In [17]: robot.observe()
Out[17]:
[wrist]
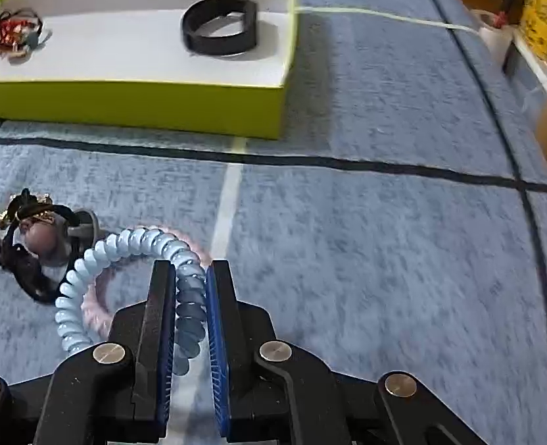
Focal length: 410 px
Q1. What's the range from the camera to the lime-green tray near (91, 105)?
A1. The z-distance from the camera to the lime-green tray near (91, 105) is 192 millimeters.

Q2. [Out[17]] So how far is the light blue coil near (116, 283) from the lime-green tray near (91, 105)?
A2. Measured point to point, the light blue coil near (116, 283) and the lime-green tray near (91, 105) are 101 millimeters apart.

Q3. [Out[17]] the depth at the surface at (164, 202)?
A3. The z-distance from the camera to the surface at (164, 202) is 179 millimeters.

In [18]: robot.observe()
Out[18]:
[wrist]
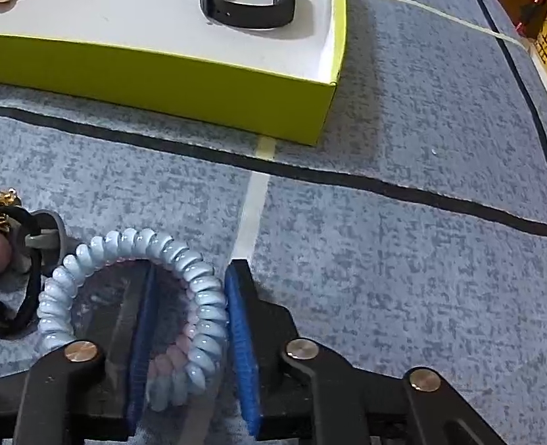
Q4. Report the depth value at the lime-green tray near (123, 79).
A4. In this image, the depth of the lime-green tray near (123, 79) is roughly 143 millimeters.

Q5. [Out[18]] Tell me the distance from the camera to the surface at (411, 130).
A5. By my estimate, the surface at (411, 130) is 176 millimeters from the camera.

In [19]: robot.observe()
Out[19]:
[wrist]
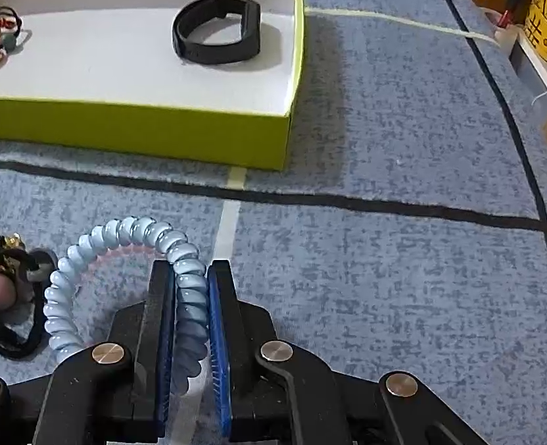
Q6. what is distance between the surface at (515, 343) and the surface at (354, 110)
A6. From the surface at (515, 343) to the surface at (354, 110) it is 138 millimeters.

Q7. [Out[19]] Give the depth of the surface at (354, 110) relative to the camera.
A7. The surface at (354, 110) lies at roughly 204 millimeters from the camera.

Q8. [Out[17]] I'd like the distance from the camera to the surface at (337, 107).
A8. The camera is separated from the surface at (337, 107) by 220 millimeters.

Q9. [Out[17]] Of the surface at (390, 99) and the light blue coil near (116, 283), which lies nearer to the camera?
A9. Comparing how far the surface at (390, 99) and the light blue coil near (116, 283) are from the camera, the nearer is the light blue coil near (116, 283).

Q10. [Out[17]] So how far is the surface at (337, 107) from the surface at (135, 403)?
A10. The surface at (337, 107) and the surface at (135, 403) are 192 millimeters apart.

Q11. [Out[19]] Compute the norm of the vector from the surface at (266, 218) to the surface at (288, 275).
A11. From the surface at (266, 218) to the surface at (288, 275) it is 27 millimeters.

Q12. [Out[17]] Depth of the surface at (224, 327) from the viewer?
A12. The scene depth at the surface at (224, 327) is 88 millimeters.

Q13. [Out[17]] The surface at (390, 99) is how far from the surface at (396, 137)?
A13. The Euclidean distance from the surface at (396, 137) to the surface at (390, 99) measures 33 millimeters.

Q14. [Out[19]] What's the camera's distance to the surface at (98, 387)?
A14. By my estimate, the surface at (98, 387) is 64 millimeters from the camera.

